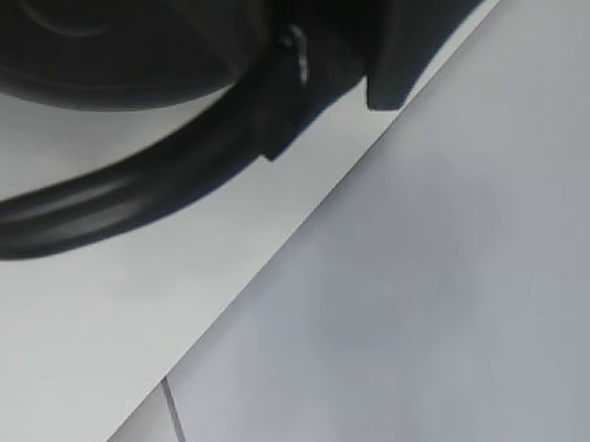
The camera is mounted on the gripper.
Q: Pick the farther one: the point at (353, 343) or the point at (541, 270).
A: point at (353, 343)
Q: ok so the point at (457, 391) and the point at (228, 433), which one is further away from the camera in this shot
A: point at (228, 433)
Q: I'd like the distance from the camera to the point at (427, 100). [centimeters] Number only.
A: 43.1
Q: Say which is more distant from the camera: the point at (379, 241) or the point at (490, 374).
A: point at (379, 241)
